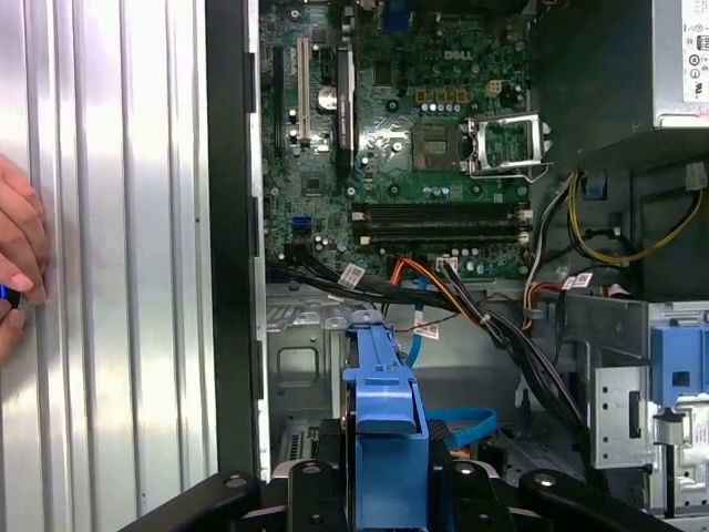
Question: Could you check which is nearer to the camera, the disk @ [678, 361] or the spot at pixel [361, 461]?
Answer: spot at pixel [361, 461]

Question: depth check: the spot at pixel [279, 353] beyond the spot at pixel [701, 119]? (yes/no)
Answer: yes

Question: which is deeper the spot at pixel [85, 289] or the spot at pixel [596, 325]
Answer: spot at pixel [85, 289]

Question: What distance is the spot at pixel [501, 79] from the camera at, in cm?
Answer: 39.6

